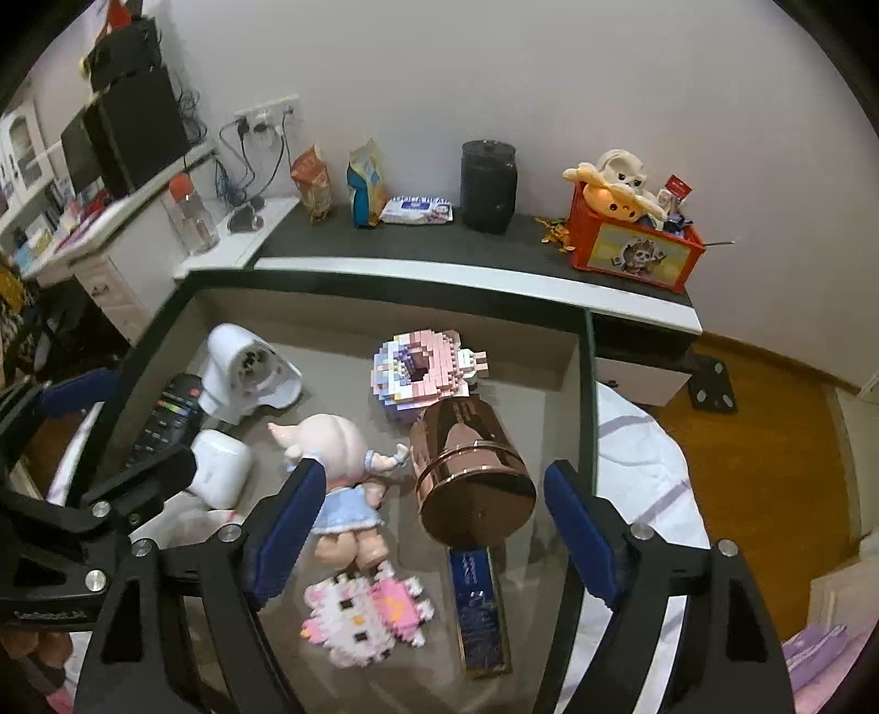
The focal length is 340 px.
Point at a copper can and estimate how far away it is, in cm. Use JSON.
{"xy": [467, 467], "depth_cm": 11.0}
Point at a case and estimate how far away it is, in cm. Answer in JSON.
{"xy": [220, 475], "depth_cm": 15.2}
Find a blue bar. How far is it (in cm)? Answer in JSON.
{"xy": [478, 610], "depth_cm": 12.0}
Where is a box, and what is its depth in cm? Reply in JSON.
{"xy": [588, 385], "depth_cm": 14.3}
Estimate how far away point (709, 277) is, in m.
0.851
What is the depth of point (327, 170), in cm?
84.3
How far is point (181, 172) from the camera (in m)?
0.672
